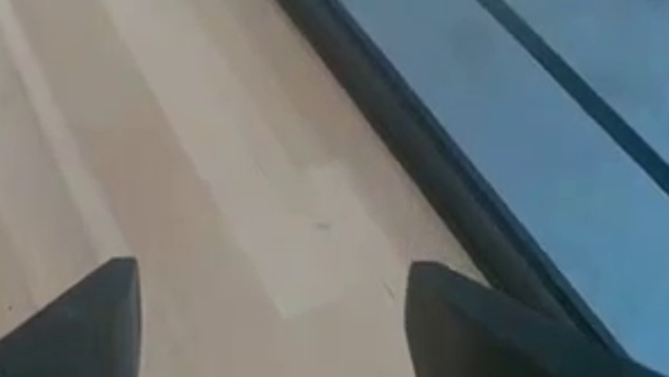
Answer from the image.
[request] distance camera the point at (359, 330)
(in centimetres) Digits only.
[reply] 32.4
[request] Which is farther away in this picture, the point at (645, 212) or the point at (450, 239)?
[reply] point at (645, 212)
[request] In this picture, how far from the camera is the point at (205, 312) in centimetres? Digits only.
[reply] 30.7
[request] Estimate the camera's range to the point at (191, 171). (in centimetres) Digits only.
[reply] 34.7
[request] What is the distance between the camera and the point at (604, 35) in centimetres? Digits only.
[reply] 202.6
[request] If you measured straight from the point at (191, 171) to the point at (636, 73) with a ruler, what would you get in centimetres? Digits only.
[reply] 181.1
